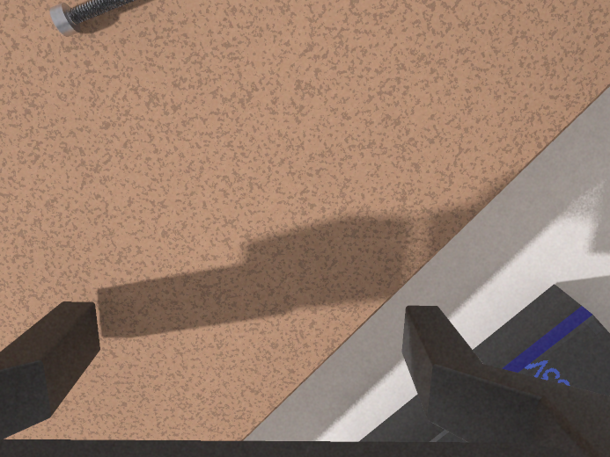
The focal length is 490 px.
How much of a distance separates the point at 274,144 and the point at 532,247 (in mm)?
94

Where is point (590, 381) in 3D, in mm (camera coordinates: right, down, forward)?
(81, 44, 140)

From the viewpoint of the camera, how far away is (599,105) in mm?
141

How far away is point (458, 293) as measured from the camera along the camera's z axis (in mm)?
157

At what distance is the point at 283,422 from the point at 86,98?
4.81 inches

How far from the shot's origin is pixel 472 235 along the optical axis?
15.1cm

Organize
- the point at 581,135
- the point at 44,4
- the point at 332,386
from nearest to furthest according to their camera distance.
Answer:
the point at 44,4 → the point at 581,135 → the point at 332,386

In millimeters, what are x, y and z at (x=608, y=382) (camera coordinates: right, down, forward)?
(87, 44, 140)

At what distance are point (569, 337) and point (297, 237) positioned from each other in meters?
0.084

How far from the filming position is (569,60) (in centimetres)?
10.1

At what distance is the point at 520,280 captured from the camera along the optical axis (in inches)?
6.14

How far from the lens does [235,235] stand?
0.364ft

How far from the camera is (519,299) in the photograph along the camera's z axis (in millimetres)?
158

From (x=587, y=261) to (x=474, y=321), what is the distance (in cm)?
4.0

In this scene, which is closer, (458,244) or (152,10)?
(152,10)

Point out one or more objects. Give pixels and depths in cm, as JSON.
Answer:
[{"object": "bolt", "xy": [90, 10], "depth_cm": 9.4}]

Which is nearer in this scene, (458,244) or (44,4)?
(44,4)

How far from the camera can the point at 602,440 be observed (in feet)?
0.219
